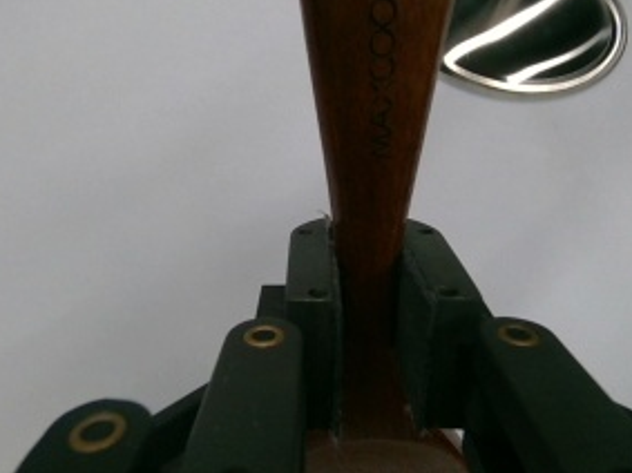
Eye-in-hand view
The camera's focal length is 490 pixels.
Camera distance of the wooden utensil located at x=374, y=108? Answer in a sentence. In camera coordinates, the wooden utensil located at x=374, y=108 has a depth of 2.7 inches.
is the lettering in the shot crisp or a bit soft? It's a bit soft, as the whole image is slightly blurry.
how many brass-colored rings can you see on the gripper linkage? three
Quick one: depth of point x=528, y=92? Tell me briefly. Along the camera's viewing axis, point x=528, y=92 is 10.6 inches out.
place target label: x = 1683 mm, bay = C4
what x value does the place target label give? 1683 mm
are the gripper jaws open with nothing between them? No, they're closed on a brown wooden object.
